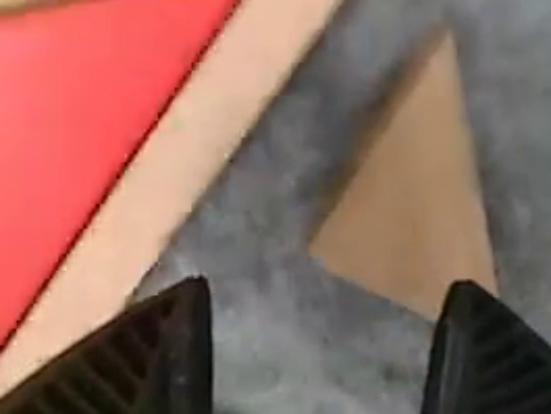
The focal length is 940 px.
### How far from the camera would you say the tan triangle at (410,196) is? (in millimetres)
In this image, the depth of the tan triangle at (410,196) is roughly 123 millimetres.

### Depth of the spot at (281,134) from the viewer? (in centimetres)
The spot at (281,134) is at a depth of 13 centimetres.

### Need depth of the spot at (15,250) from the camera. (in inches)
The spot at (15,250) lies at roughly 5 inches from the camera.

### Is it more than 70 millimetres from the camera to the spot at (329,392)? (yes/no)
yes

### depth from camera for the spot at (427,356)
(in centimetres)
In this image, the depth of the spot at (427,356) is roughly 14 centimetres.

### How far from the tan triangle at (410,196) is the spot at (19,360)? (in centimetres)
In the real scene, the spot at (19,360) and the tan triangle at (410,196) are separated by 6 centimetres, point to point.

